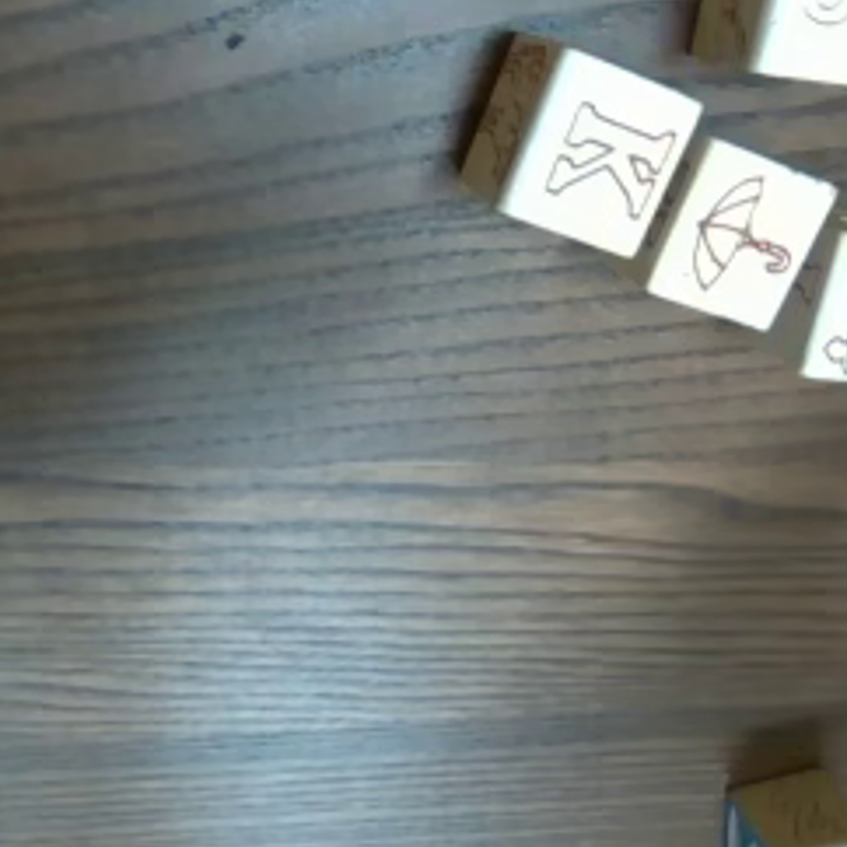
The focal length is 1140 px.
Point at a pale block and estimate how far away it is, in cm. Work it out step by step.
Pixel: (575, 152)
Edges: (546, 227), (611, 64)
Apparent span = √((611 − 546)² + (227 − 64)²) = 175 px
Real span ≈ 2.9 cm
Depth = focal length × real span / apparent span = 1140 × 2.9 / 175 = 18.9 cm
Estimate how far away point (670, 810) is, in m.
0.32
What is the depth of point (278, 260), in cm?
22.9
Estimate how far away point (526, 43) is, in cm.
20.8
